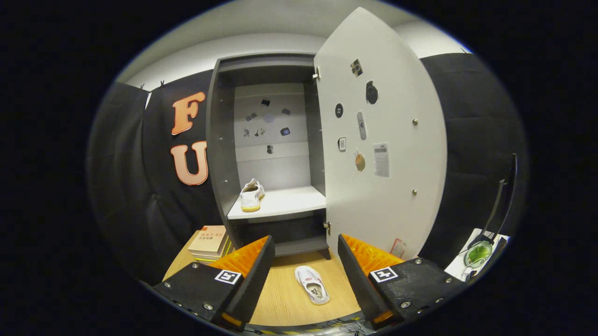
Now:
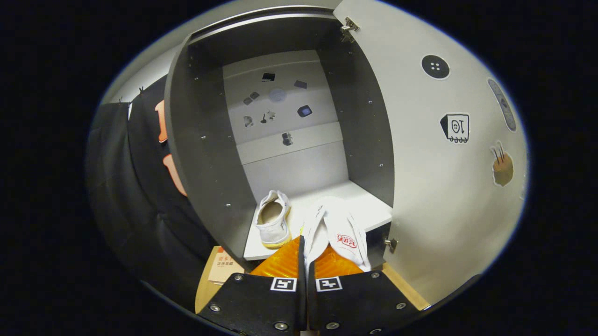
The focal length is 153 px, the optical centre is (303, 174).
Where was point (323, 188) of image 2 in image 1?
[289, 187]
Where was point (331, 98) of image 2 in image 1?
[305, 124]
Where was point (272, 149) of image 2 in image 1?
[258, 154]
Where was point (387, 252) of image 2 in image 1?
[327, 234]
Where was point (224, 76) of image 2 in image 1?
[235, 96]
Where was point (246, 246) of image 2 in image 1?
[229, 210]
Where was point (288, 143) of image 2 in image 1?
[270, 152]
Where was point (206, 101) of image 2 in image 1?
[223, 117]
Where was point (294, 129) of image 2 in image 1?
[275, 143]
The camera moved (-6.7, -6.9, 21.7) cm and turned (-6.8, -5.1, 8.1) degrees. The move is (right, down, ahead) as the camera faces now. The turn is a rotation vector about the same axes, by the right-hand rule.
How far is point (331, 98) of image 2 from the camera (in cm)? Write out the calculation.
In image 1: (305, 124)
Lens distortion: too large to triangulate
Depth: about 46.9 cm
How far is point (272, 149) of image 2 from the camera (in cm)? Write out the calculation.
In image 1: (258, 154)
Lens distortion: small
Corrected for the turn = (258, 154) rotated by (6.8, 5.1, -8.1) degrees = (268, 142)
Shift in y = 142 - 149 = -7 px, too small to triangulate
Depth: about 49.3 cm
